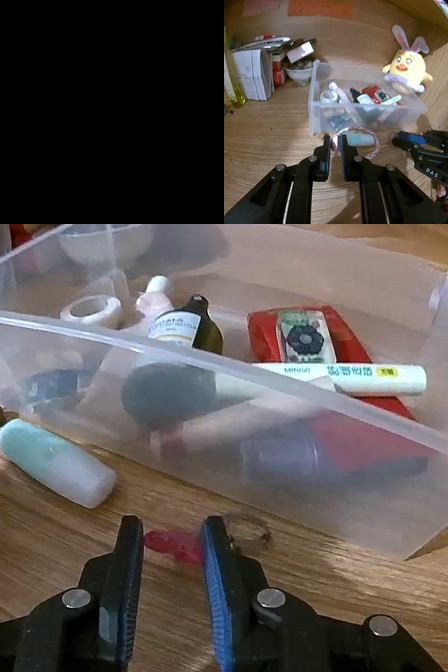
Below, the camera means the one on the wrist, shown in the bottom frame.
Is the small pink charm at pixel 175,546 nearer to the point the photo was taken from than pixel 40,625? Format: JSON
=> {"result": false}
For this image, determine the depth of the mint-and-white tube at pixel 55,463. (Unit: millimetres) Format: JSON
=> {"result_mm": 149}
Which is more close to camera, pixel 58,262 or pixel 424,556? Format: JSON
=> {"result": "pixel 424,556"}
Let me check the distance from pixel 58,262 to the mint-and-white tube at pixel 55,463. (Unit: millimetres) Format: JSON
=> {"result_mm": 146}
Please report how much more distance separates the camera from pixel 11,254 than from pixel 415,494. (Unit: millimetres) Format: JSON
=> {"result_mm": 56}
Which is at less depth: pixel 81,303 or pixel 194,632? Format: JSON
=> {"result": "pixel 194,632"}
